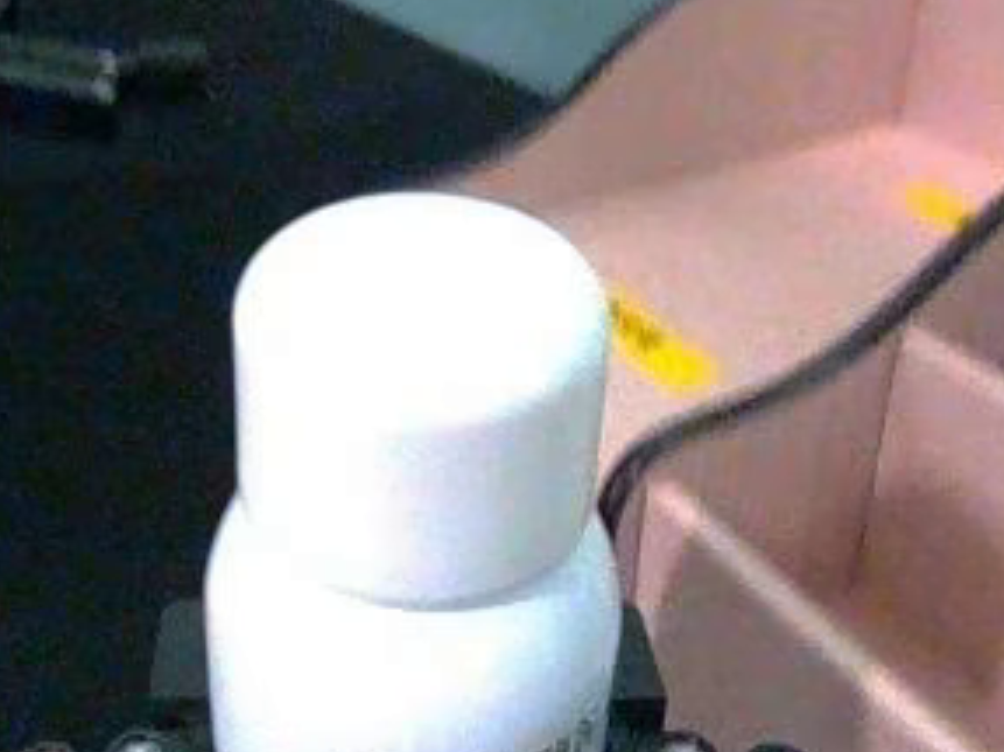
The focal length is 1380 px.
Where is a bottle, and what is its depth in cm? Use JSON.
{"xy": [411, 575], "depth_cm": 11.3}
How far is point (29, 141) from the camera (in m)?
0.610
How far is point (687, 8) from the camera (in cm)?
34.4
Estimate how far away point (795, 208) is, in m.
0.350
